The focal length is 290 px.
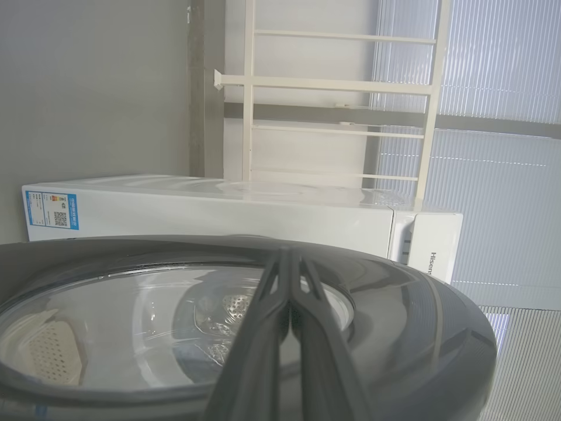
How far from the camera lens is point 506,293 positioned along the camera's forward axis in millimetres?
1074

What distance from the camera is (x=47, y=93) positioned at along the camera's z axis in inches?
21.99

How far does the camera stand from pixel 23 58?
505 millimetres

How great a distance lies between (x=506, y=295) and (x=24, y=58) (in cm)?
157.9

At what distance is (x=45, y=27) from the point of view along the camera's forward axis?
538mm

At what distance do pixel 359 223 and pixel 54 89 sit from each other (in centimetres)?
64.1

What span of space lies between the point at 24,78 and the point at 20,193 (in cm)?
20.6

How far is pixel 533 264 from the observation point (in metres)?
1.051

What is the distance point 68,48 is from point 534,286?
162.6 cm

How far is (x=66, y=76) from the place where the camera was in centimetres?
59.4

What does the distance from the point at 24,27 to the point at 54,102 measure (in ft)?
0.441

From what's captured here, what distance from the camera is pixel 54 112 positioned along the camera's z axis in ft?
1.894

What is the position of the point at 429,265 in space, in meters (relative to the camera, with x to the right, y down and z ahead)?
(0.228, 0.085, 0.431)

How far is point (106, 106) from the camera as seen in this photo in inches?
27.78

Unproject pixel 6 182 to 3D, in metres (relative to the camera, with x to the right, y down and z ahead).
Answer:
(-0.469, -0.048, 0.498)

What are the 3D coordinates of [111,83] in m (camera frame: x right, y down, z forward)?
(-0.418, -0.313, 0.717)

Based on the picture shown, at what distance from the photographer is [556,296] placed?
1044 millimetres

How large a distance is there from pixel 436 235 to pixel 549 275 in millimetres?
1038
